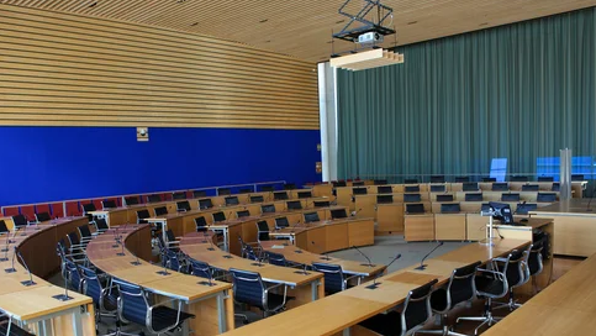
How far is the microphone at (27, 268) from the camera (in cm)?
500.4
